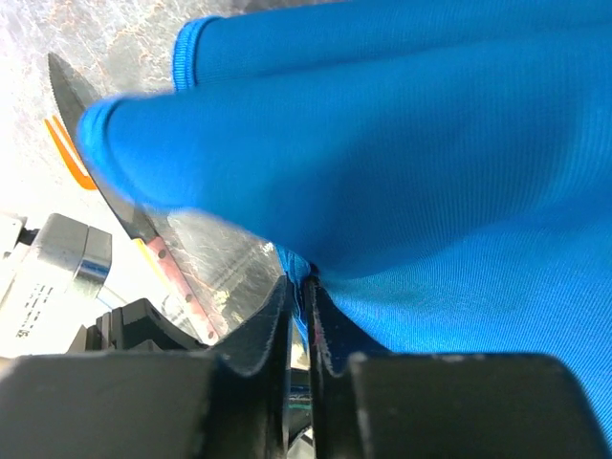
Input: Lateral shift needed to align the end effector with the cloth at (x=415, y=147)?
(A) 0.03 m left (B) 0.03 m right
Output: B
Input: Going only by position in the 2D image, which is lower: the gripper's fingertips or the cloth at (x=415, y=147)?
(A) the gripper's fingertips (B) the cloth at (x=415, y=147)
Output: A
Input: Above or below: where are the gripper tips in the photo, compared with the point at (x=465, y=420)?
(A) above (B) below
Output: A
